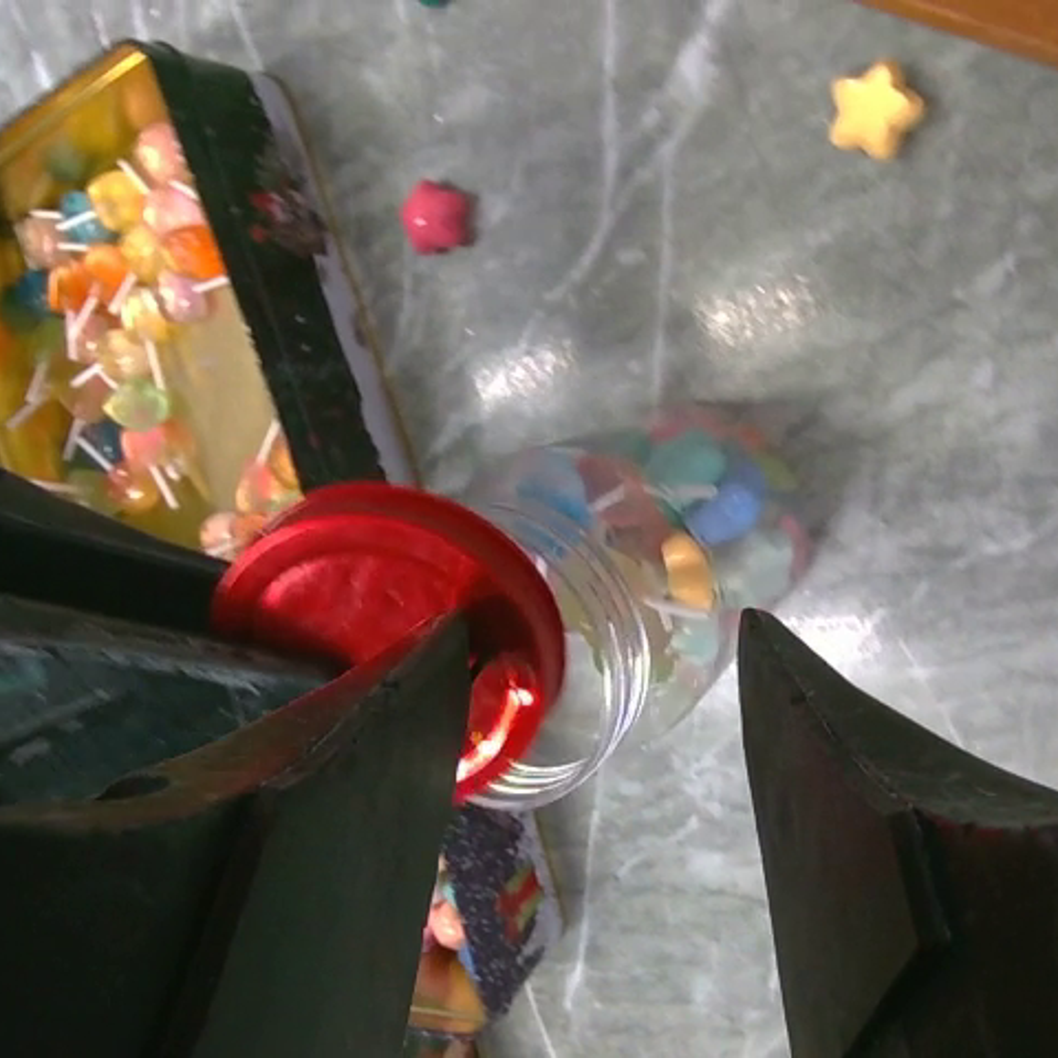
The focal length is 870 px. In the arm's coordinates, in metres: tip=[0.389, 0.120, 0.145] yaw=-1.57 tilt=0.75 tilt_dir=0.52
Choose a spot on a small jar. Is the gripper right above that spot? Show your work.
Small jar: pixel (682, 512)
Where the gripper would land: (742, 533)
Gap right in the image ≈ -0.009 m
Gap up in the image ≈ 0.009 m
Image right, in the arm's axes = (cos(yaw), sin(yaw)) = (cos(-1.57), sin(-1.57)) = (0.001, -1.000)
Image up, in the arm's axes = (-sin(yaw), cos(yaw)) = (1.000, 0.001)
Move = gap right × image right + gap up × image up = -0.009 × (0.001, -1.000) + 0.009 × (1.000, 0.001) = (0.009, 0.009) m
Goal = tip + move = (0.389, 0.120) + (0.009, 0.009) = (0.398, 0.129) m
Distance to move = √(0.009² + 0.009²) = 0.013 m
Lined up (within 0.02 m)? 0.013 < 0.02, so yes
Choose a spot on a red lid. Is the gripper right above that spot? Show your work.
Red lid: pixel (373, 560)
Where the gripper would land: (742, 533)
Gap right in the image ≈ -0.038 m
Gap up in the image ≈ 0.012 m (measured parallel to the ground, though from here the point appears below the landing spot)
Image right, in the arm's axes = (cos(yaw), sin(yaw)) = (cos(-1.57), sin(-1.57)) = (0.001, -1.000)
Image up, in the arm's axes = (-sin(yaw), cos(yaw)) = (1.000, 0.001)
Move = gap right × image right + gap up × image up = -0.038 × (0.001, -1.000) + 0.012 × (1.000, 0.001) = (0.012, 0.038) m
Goal = tip + move = (0.389, 0.120) + (0.012, 0.038) = (0.401, 0.158) m
Distance to move = √(0.012² + 0.038²) = 0.040 m
Lined up (within 0.02 m)? 0.040 ≥ 0.02, so no
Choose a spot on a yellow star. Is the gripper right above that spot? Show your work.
Yellow star: pixel (876, 109)
Where the gripper would land: (742, 533)
Gap right in the image ≈ 0.018 m
Gap up in the image ≈ 0.104 m
Image right, in the arm's axes = (cos(yaw), sin(yaw)) = (cos(-1.57), sin(-1.57)) = (0.001, -1.000)
Image up, in the arm's axes = (-sin(yaw), cos(yaw)) = (1.000, 0.001)
Move = gap right × image right + gap up × image up = 0.018 × (0.001, -1.000) + 0.104 × (1.000, 0.001) = (0.104, -0.018) m
Goal = tip + move = (0.389, 0.120) + (0.104, -0.018) = (0.493, 0.102) m
Distance to move = √(0.104² + (-0.018)²) = 0.106 m
Lined up (within 0.02 m)? 0.106 ≥ 0.02, so no
